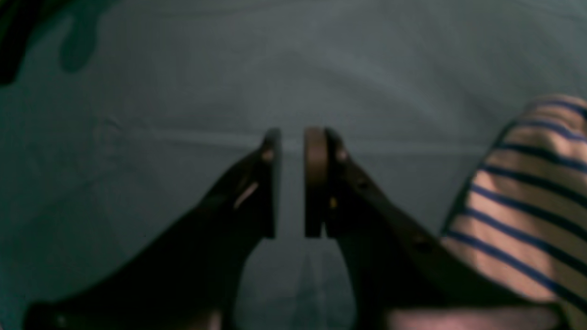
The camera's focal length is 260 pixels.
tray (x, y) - not found
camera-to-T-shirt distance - 5.7 inches
